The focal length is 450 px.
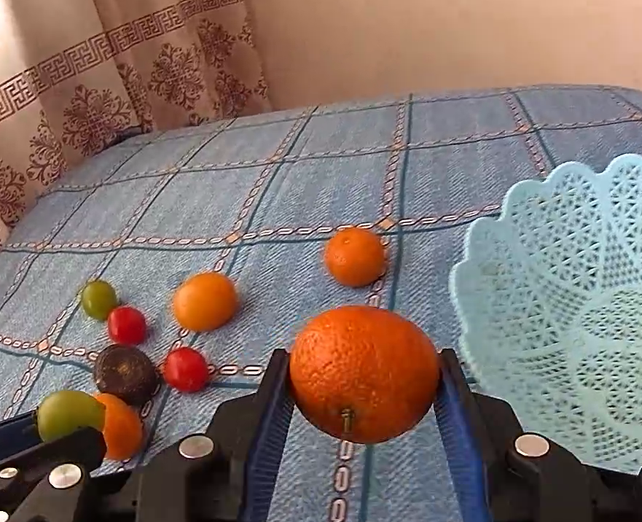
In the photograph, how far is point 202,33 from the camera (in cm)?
104.6

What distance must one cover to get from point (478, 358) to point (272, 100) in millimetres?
1199

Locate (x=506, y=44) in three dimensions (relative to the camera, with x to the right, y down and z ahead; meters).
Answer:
(0.455, -0.541, 0.956)

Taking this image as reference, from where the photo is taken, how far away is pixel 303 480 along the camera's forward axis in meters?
0.195

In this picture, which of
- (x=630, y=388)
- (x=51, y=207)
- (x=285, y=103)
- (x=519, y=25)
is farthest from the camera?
(x=285, y=103)

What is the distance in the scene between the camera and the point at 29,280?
0.395 metres

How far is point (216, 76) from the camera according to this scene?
1.122 m

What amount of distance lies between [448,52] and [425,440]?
3.473 ft

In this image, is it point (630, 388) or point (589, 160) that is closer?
point (630, 388)

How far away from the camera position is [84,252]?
40.6 centimetres

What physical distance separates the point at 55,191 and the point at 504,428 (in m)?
0.630

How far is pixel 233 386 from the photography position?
0.824ft

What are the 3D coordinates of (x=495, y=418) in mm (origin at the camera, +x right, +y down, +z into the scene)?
(37, 34, 88)

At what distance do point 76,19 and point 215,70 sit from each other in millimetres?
560

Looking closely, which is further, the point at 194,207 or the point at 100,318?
the point at 194,207

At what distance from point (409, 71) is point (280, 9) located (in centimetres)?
38.6

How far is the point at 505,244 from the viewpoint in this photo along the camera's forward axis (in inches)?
8.78

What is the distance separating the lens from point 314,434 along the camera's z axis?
0.702ft

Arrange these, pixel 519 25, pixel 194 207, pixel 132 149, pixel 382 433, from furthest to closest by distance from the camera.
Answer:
pixel 519 25 > pixel 132 149 > pixel 194 207 > pixel 382 433

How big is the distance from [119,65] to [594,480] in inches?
32.87

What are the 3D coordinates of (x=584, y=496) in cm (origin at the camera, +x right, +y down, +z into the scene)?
(4.3, 4.0, 5.8)

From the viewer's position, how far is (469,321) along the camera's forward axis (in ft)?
0.601

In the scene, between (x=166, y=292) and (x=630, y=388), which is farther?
(x=166, y=292)
